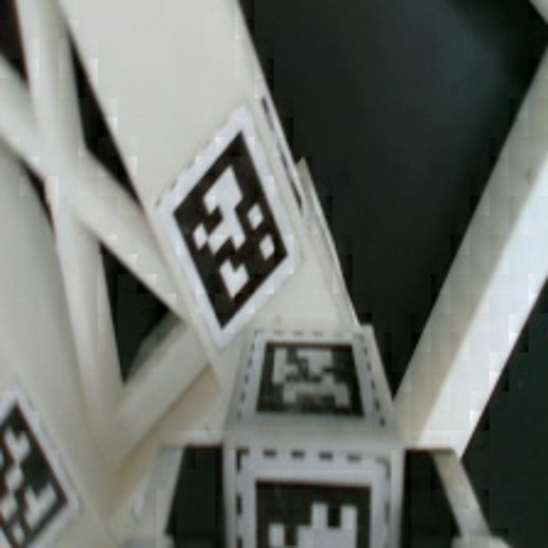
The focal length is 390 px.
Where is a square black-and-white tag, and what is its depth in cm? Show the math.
Pixel: (226, 218)
Edges: (176, 247), (282, 207)
Span in the image = √((282 − 176)² + (247 − 207)²) = 113 px
Real span ≈ 2.5 cm
Depth = focal length × real span / span in the image = 390 × 2.5 / 113 = 8.6 cm
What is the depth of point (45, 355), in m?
0.104
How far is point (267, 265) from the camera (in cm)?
9.1
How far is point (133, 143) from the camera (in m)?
0.087
